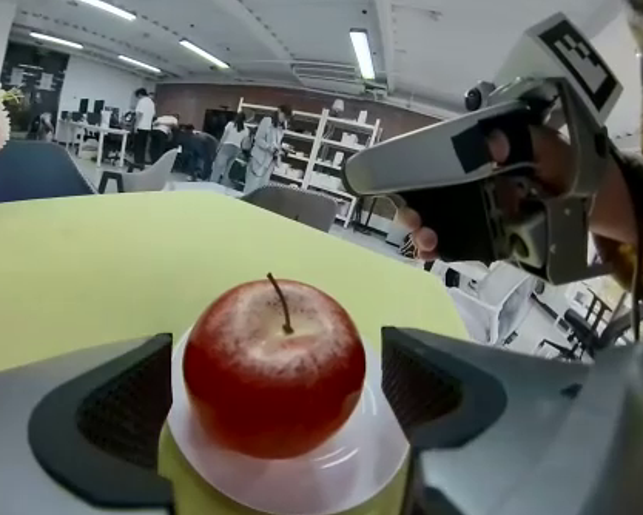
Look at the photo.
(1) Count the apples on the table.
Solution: There is one apple.
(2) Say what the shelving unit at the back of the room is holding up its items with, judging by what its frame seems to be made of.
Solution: The white shelving frame seems to be made of painted metal or wood.
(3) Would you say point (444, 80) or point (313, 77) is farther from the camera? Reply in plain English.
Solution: Point (313, 77) is further.
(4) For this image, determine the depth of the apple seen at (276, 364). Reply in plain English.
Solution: 0.07 m.
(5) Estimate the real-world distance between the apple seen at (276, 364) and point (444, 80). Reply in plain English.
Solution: It's about 4.56 m.
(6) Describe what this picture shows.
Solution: A red fruit with a stem sits on a white dish on a yellow-green table between two dark gripper jaws, with a hand holding another gripper device at the right and people, shelves and chairs in the room behind.
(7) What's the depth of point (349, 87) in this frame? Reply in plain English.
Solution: Estimated at 3.73 m.
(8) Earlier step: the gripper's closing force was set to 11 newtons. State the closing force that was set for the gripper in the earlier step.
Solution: The closing force was set to 11 newtons.
